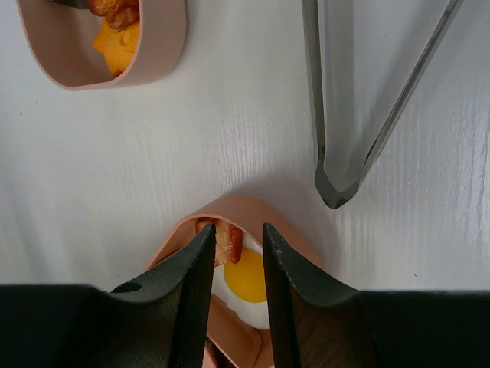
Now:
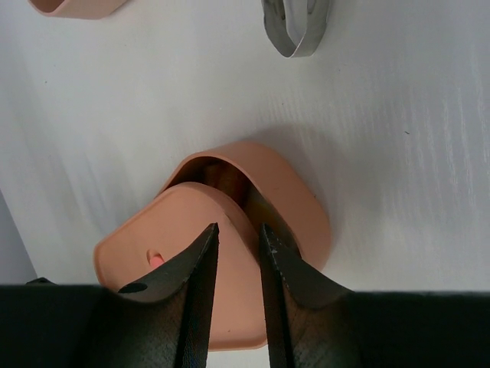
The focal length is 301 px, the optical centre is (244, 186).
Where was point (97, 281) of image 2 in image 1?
hidden
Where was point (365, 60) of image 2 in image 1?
[390, 213]
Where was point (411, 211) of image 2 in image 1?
hidden
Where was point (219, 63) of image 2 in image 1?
[247, 168]
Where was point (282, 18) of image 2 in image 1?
[322, 155]
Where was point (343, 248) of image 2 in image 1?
hidden
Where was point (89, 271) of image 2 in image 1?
hidden
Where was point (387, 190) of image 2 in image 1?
hidden
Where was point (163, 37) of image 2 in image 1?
[187, 124]
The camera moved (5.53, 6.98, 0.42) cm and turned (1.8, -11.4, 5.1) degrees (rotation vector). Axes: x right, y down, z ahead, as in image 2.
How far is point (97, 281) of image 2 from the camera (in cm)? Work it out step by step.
In image 1: hidden, so can't triangulate
Estimated depth ≈ 42.3 cm
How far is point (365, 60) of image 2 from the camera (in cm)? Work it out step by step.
In image 1: (390, 213)
Lens distortion: small
With the camera's turn undone = (390, 213) rotated by (-1.8, 11.4, -5.1) degrees = (476, 209)
Parallax in y = 209 - 60 = 149 px
Pixels from centre = 209 - 186 = 23 px
Depth = (focal length × move down - pixels from centre × move ahead) / parallax = (301 × 6.98 - 23 × 0.42) / 149 = (2100.98 - 9.66) / 149 = 2091.32 / 149 = 14.0 cm
